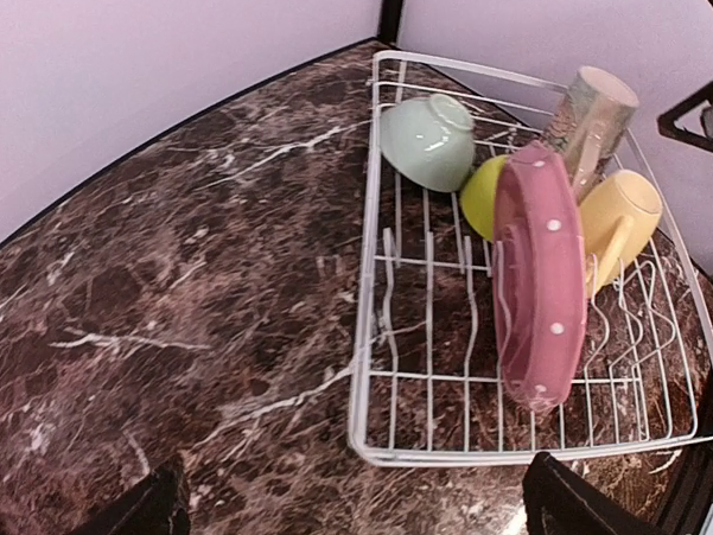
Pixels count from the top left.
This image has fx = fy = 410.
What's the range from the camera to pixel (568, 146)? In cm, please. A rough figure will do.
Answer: roughly 38 cm
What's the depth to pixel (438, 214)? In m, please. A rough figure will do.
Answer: roughly 0.43 m
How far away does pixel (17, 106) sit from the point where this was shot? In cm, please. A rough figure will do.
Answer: roughly 31 cm
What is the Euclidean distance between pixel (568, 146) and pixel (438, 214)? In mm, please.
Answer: roughly 164 mm
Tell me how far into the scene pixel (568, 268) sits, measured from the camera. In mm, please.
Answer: roughly 190 mm
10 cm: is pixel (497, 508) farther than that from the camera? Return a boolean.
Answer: true
